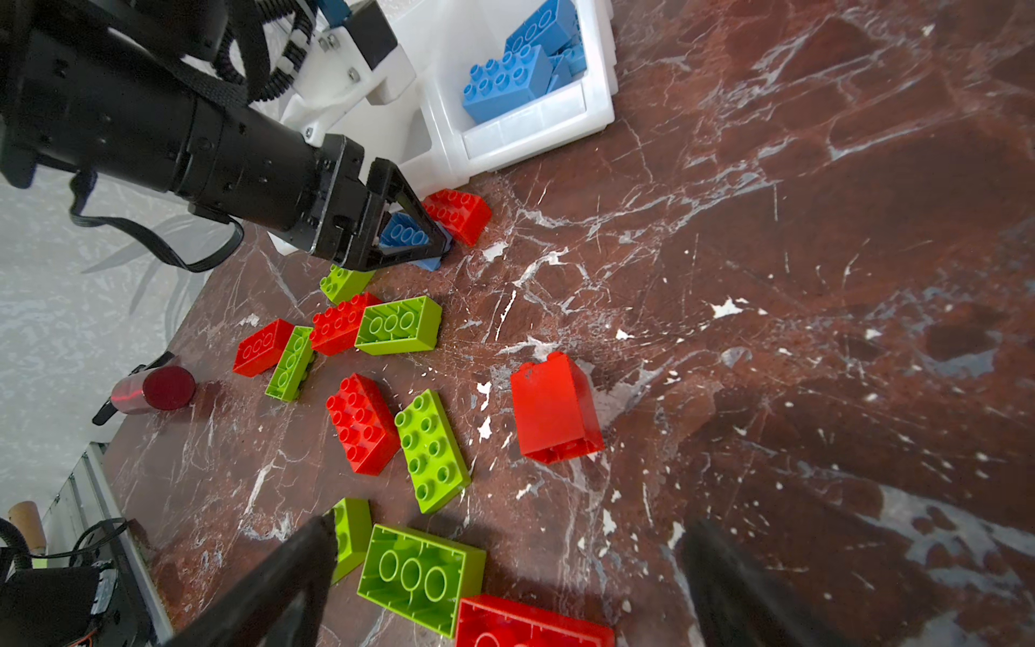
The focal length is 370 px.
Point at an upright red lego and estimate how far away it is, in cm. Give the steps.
Position in the image: (554, 408)
Endpoints: (542, 362), (565, 459)
Apparent size = √((565 − 542)² + (459 − 362)²) = 100 px
Physical size ≈ 4.6 cm
Depth = focal length × physical size ÷ apparent size = 370 × 4.6 ÷ 100 = 17.0 cm
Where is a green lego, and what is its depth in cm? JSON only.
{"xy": [419, 577], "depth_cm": 17.8}
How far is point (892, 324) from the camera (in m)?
0.145
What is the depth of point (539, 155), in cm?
29.0
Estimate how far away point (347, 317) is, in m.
0.304
